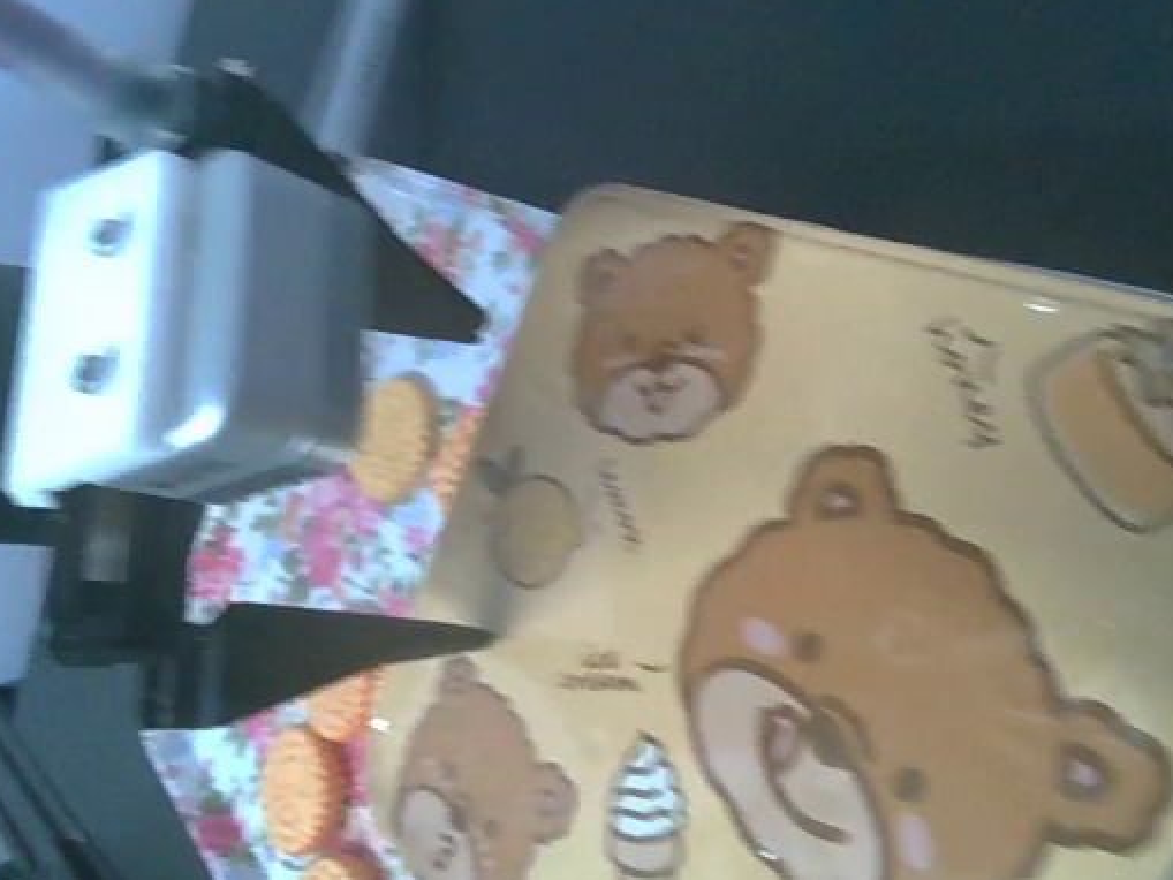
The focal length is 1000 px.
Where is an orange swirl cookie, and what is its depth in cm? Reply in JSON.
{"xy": [307, 782], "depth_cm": 36.8}
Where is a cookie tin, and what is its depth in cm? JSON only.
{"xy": [957, 551], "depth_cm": 16.7}
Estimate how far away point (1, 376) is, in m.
0.164
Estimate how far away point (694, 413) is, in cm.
21.8
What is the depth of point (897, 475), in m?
0.178
